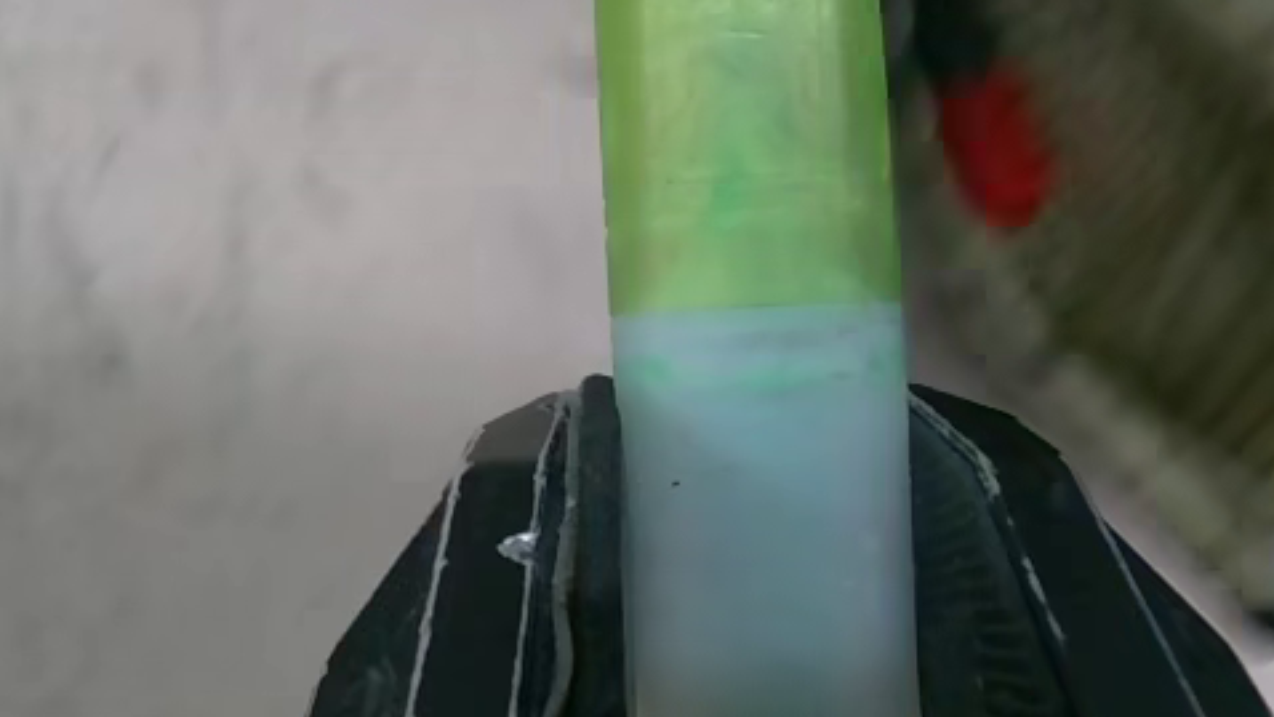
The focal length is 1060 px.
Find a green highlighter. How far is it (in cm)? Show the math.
Location: (747, 166)
Opposite edges: (625, 445), (904, 432)
Apparent span = √((904 − 625)² + (445 − 432)²) = 279 px
Actual span ≈ 2.2 cm
Distance from the camera = focal length × actual span / apparent span = 1060 × 2.2 / 279 = 8.4 cm
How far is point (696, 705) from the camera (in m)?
0.080
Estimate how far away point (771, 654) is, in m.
0.079
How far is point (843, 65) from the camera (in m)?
0.084
